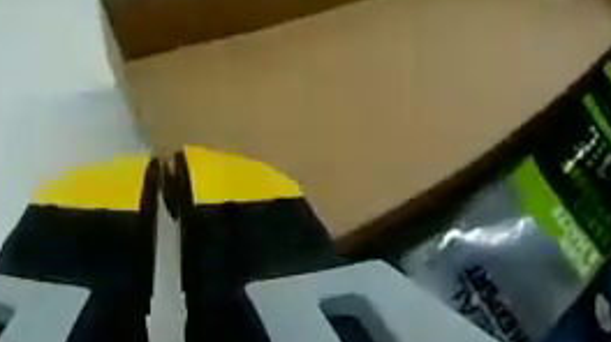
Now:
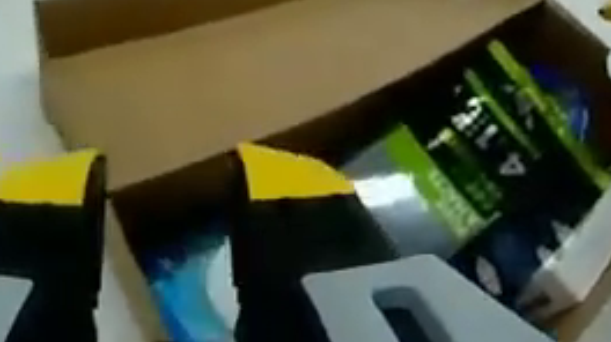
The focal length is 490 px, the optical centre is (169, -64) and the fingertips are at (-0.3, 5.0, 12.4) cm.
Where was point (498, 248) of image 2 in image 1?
out of view
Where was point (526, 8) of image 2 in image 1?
out of view
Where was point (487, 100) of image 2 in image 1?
[603, 126]
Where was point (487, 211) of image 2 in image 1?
[605, 247]
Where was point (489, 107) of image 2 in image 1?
[605, 133]
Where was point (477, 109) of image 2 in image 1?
[595, 136]
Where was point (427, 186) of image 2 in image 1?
[550, 223]
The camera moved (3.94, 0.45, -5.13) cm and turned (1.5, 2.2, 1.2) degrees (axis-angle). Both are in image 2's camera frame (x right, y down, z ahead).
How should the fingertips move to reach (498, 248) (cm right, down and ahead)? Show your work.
Match in image 1: out of view, so can't triangulate
Estimated depth ~ 15.3 cm
Right of the camera ~ 15.3 cm
Down from the camera ~ 14.5 cm
From the fingertips = (right, down, depth) - fingertips = (15.3, 14.5, 15.3) - (-0.3, 5.0, 12.4) = (15.6, 9.5, 2.9) cm
Is that point where the fingertips would close? no
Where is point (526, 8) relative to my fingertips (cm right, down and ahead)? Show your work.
Match in image 1: out of view, so can't triangulate
Estimated depth ~ 23.9 cm
Right of the camera ~ 21.9 cm
Down from the camera ~ 4.4 cm
From the fingertips = (right, down, depth) - fingertips = (21.9, 4.4, 23.9) - (-0.3, 5.0, 12.4) = (22.2, -0.6, 11.5) cm
Is that point where the fingertips would close? no
